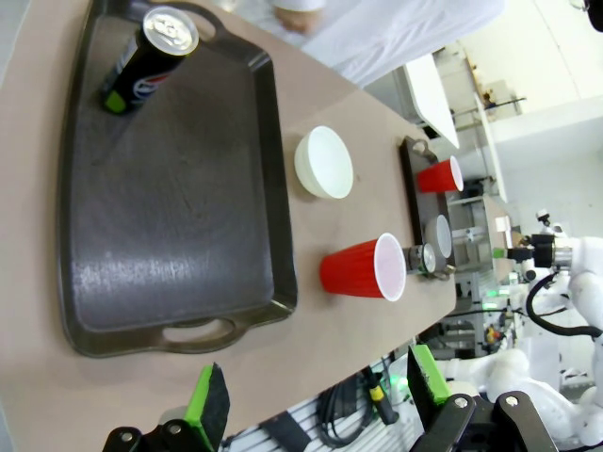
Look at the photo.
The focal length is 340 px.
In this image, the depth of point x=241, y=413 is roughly 36 centimetres.
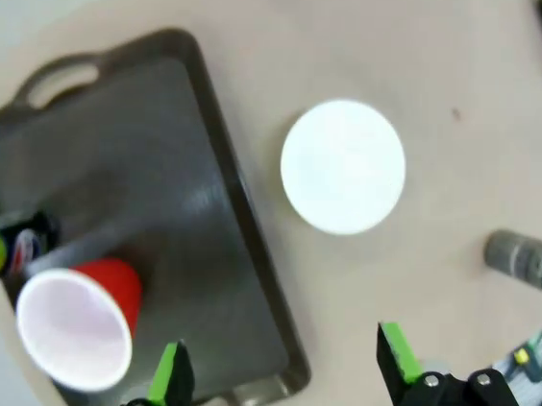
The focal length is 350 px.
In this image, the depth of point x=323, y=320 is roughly 36 centimetres.
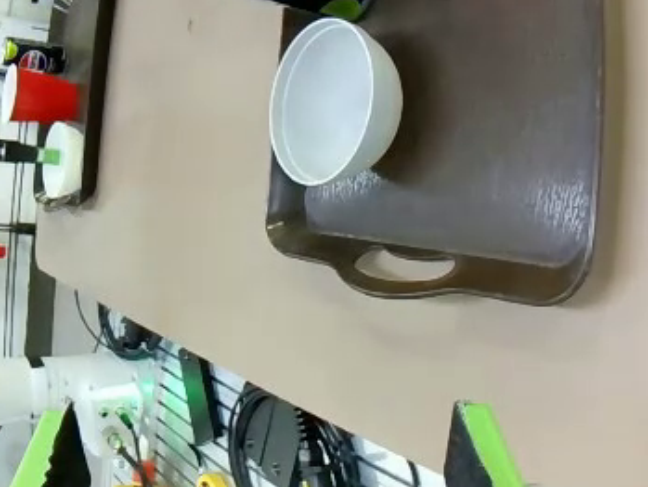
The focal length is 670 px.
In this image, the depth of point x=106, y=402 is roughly 106 centimetres.
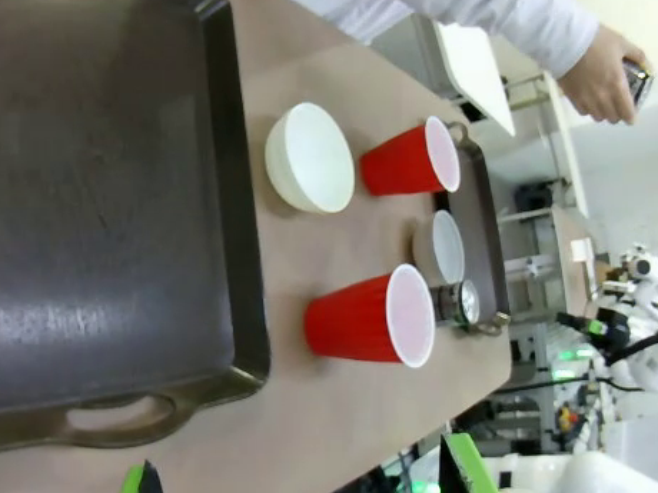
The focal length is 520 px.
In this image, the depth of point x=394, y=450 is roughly 62 centimetres.
